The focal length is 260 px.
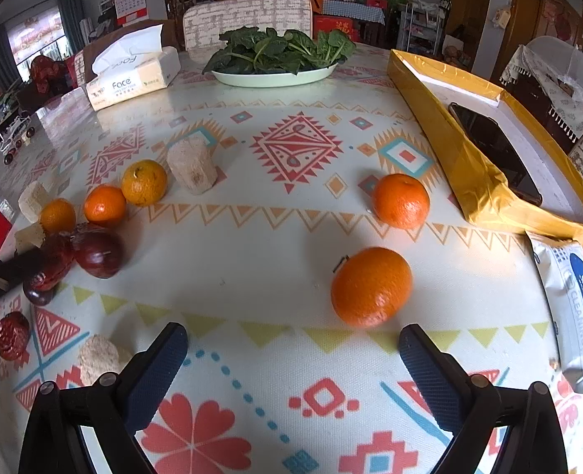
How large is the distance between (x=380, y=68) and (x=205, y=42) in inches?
24.39

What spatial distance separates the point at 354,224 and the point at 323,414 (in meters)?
0.107

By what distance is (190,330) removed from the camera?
0.115 meters

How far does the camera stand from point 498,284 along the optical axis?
0.124m

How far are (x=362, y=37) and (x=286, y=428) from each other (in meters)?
3.577

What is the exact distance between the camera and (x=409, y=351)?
94 mm

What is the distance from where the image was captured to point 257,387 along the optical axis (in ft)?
0.327

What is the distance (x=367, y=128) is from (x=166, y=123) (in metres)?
0.208

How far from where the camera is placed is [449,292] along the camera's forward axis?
124 millimetres

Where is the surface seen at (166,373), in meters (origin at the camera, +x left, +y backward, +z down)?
(0.050, -0.083, 0.054)

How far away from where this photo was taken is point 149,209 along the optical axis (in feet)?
0.530

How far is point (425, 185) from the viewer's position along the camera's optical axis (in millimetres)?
173

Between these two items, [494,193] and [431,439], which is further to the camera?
[494,193]

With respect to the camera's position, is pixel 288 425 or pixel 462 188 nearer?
pixel 288 425

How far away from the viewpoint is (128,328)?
0.113 metres

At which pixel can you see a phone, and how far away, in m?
(494,151), 0.191 m

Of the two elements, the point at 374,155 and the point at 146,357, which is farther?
the point at 374,155

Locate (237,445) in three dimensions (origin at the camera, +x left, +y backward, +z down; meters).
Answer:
(0.024, -0.083, 0.091)
